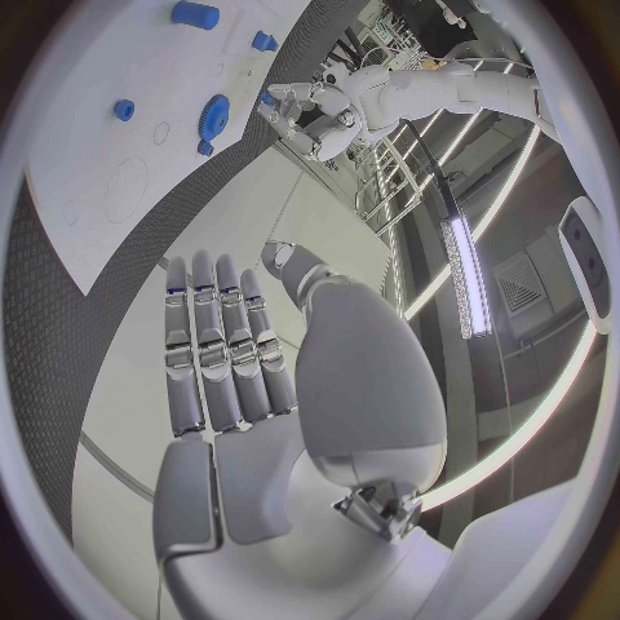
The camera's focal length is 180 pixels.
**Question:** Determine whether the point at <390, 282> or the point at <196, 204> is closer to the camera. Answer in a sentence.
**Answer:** The point at <196, 204> is closest.

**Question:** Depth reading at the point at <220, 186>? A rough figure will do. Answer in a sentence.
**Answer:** It's about 39 cm away.

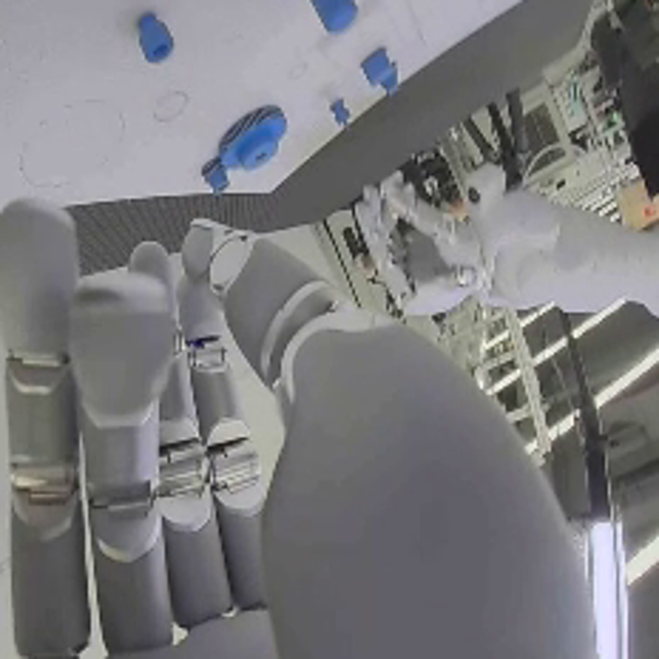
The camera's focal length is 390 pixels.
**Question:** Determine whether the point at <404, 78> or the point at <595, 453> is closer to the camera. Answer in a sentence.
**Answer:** The point at <404, 78> is closest.

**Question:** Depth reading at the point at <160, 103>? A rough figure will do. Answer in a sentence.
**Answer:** It's about 21 cm away.

